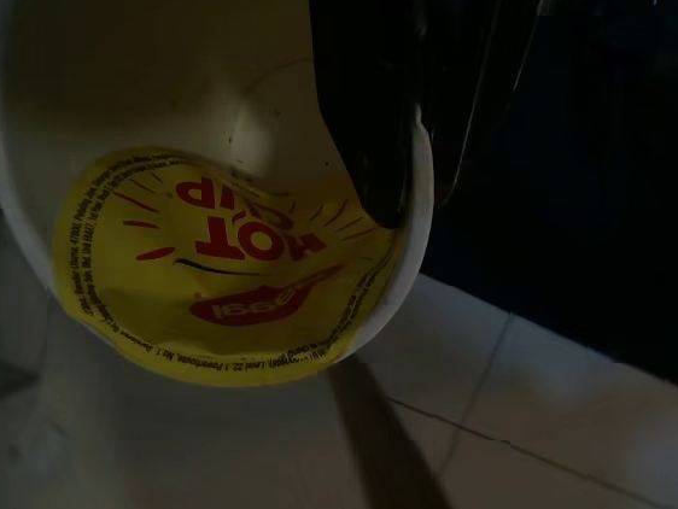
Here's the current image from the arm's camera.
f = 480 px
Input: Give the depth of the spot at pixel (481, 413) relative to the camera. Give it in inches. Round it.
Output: That's 27 inches.
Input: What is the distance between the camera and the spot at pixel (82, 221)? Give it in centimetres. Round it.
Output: I'd estimate 12 centimetres.
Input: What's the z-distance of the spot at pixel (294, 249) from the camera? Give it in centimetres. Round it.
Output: 15 centimetres, roughly.
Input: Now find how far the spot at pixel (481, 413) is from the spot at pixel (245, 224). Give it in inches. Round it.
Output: I get 25 inches.
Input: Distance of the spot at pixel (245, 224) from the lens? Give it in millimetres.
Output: Close to 145 millimetres.
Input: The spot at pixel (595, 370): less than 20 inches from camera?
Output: No
